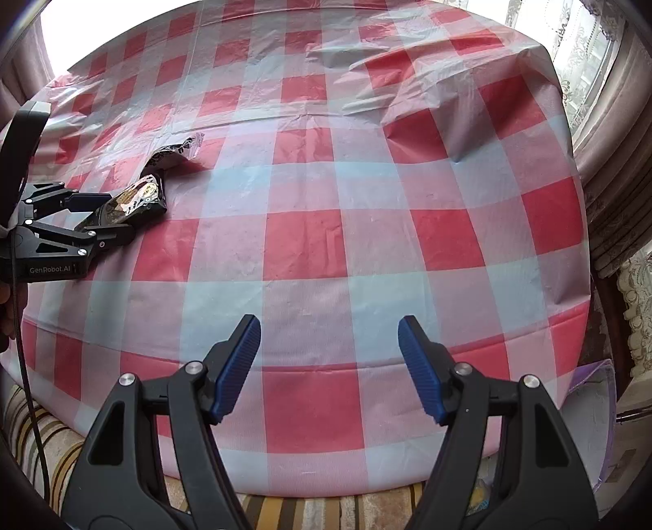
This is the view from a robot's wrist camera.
In terms of depth, which comes first from the camera: pixel column 426, row 282 or pixel column 242, row 423? Answer: pixel column 242, row 423
Find the distance between pixel column 545, row 232 and the camera. Answer: about 15.3 centimeters
Where along the depth axis is pixel column 538, row 278, counting from the camera? Answer: about 15.9 centimeters
How far is it from pixel column 242, row 423 over to pixel column 538, row 278? Answer: about 24.4 centimeters
